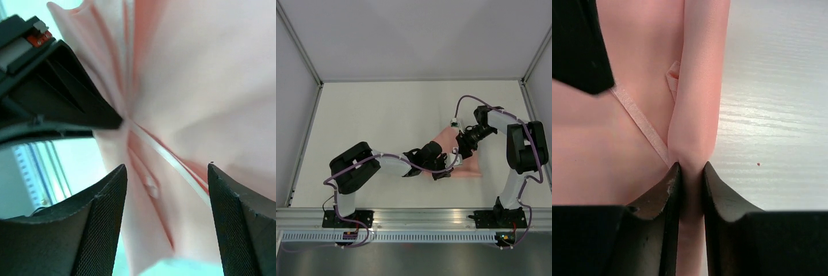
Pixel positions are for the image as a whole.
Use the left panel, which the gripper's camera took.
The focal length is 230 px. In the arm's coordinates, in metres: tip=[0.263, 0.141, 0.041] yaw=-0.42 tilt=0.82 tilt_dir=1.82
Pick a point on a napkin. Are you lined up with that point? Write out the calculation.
Napkin: pixel (262, 86)
Spot straight below the gripper: (192, 155)
Offset right in the image: about 0.048 m
Offset up in the image: about 0.054 m
Image right, in the arm's axes = (cos(yaw), sin(yaw)) = (cos(-0.42), sin(-0.42)) = (0.913, -0.408)
Image up, in the arm's axes = (-sin(yaw), cos(yaw)) = (0.408, 0.913)
Move = offset right * image right + offset up * image up = 0.048 * (0.913, -0.408) + 0.054 * (0.408, 0.913) = (0.066, 0.030) m
Target = tip + move = (0.263, 0.141) + (0.066, 0.030) = (0.329, 0.171) m
Length of the move = sqrt(0.066^2 + 0.030^2) = 0.072 m
Lined up (within 0.02 m)? 0.072 >= 0.02, so no
